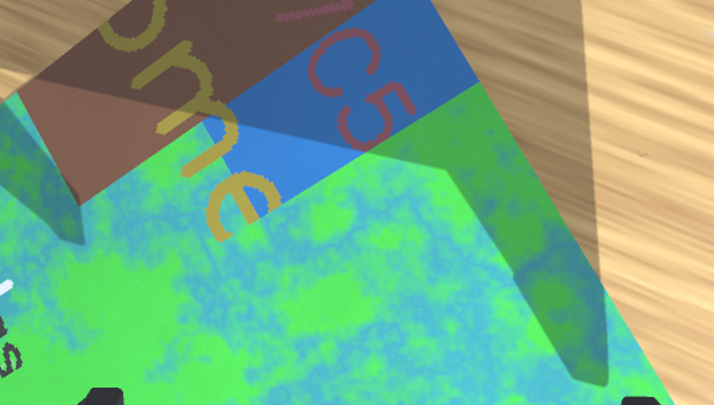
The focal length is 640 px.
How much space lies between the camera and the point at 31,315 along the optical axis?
0.530 ft

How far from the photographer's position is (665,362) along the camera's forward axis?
135mm

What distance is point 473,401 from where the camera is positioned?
5.55 inches

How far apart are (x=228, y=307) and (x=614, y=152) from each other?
0.300 ft

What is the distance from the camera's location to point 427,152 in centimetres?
14.2

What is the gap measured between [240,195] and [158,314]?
0.122 feet

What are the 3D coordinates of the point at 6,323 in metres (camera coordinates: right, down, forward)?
(-0.095, 0.033, 0.163)

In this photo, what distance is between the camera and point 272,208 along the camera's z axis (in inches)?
5.86

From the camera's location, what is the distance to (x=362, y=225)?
0.145m

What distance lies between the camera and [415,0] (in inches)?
5.60

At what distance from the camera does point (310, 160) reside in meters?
0.147

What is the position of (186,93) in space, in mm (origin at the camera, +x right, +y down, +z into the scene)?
(-41, -26, 152)

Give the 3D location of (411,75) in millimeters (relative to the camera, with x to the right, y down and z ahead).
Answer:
(12, -27, 143)

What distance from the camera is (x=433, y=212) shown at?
0.142 metres
